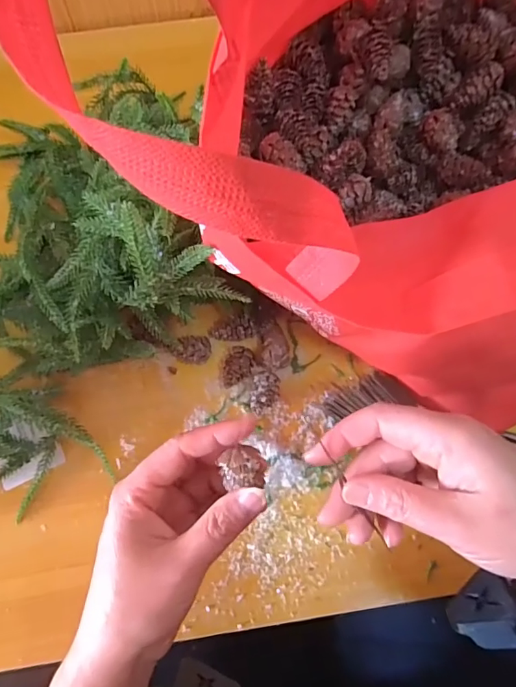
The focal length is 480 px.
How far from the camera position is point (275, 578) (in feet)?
1.086

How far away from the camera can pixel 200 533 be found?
0.221 metres

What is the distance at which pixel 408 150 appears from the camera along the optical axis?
387mm

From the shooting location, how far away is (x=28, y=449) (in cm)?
35.5

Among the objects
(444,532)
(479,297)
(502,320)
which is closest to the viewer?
(444,532)

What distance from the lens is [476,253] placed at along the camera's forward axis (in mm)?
263

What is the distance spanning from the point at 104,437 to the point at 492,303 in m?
0.278

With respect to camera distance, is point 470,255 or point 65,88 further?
point 470,255

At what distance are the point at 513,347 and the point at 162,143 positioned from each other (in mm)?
272

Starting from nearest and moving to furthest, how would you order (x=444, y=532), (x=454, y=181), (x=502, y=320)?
1. (x=444, y=532)
2. (x=502, y=320)
3. (x=454, y=181)

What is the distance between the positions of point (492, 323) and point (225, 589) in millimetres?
249

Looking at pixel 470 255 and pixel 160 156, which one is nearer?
pixel 160 156

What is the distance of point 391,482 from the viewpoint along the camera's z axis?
0.225m

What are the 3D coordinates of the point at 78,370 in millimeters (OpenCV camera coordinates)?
(-136, 21, 356)

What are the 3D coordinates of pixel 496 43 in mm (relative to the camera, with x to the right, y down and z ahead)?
(175, -221, 375)

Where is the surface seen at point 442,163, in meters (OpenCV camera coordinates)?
(0.138, -0.135, 0.378)

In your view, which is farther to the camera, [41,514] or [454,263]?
[41,514]

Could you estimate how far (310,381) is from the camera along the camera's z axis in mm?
388

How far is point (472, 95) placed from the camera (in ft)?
1.232

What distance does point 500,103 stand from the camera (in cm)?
37.3

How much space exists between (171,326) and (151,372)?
0.133ft

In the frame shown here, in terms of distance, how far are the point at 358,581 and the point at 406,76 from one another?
14.84 inches

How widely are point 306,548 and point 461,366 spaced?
0.167m
